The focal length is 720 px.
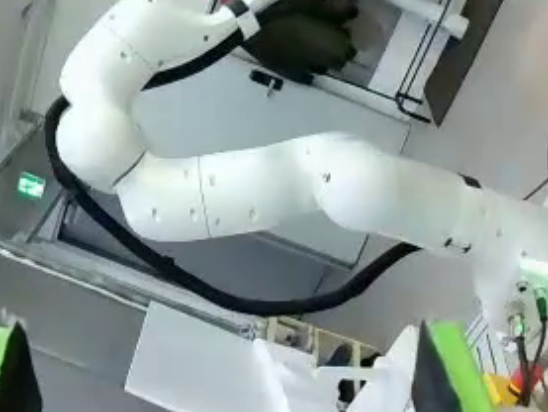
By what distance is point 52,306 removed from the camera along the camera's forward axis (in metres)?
3.514

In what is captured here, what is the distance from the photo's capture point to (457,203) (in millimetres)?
906

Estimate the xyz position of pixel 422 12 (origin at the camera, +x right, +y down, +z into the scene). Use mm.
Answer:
(923, -1165, 4231)

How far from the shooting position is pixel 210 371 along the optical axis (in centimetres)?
114.5

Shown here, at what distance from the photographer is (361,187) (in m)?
0.859

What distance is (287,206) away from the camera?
2.954 ft

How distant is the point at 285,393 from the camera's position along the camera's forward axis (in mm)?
1124

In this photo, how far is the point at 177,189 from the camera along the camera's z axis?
86.7cm

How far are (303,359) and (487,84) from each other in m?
2.601

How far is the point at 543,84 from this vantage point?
91.4 centimetres

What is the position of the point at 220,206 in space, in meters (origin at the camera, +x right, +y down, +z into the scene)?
(-0.065, 0.002, 0.877)

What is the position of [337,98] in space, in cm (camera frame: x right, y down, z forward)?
(41.7, -69.6, 462.5)

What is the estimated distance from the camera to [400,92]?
181.25 inches
